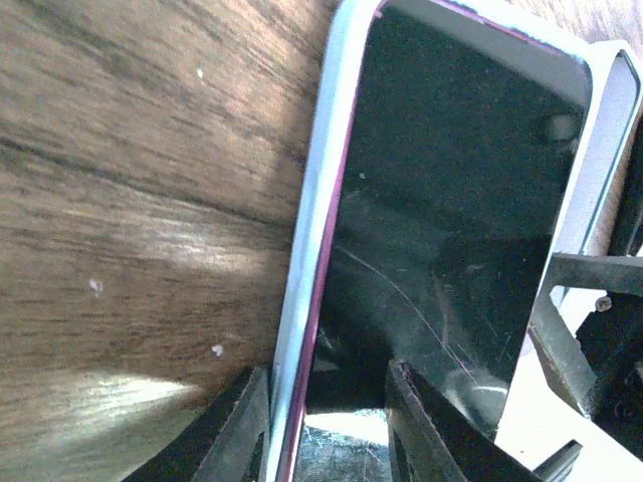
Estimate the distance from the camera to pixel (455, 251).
The depth at pixel (455, 251) is 9.8 cm.

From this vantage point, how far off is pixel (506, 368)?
In camera coordinates, pixel (506, 368) has a depth of 11.9 cm.

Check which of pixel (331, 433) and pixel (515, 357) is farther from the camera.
Depth comparison of pixel (331, 433) and pixel (515, 357): the farther is pixel (515, 357).

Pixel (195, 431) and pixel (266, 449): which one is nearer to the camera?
In the comparison between pixel (195, 431) and pixel (266, 449), the closer to the camera is pixel (195, 431).

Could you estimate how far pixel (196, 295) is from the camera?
From the viewpoint of this photo, pixel (196, 295) is 7.8 cm away.

